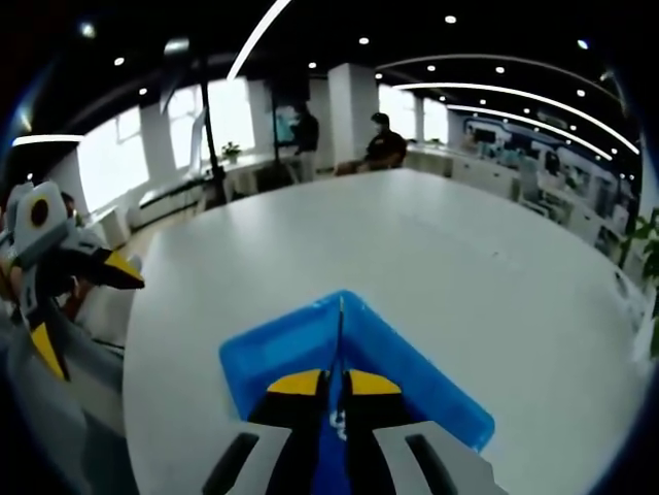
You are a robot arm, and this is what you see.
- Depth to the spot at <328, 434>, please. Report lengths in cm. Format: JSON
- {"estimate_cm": 13.0}
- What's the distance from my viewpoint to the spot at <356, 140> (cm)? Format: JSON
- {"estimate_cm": 349.9}
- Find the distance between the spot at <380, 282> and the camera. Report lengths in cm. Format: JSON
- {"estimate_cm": 28.4}
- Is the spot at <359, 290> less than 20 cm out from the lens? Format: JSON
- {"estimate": false}
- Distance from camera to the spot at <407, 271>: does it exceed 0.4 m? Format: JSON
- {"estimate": false}
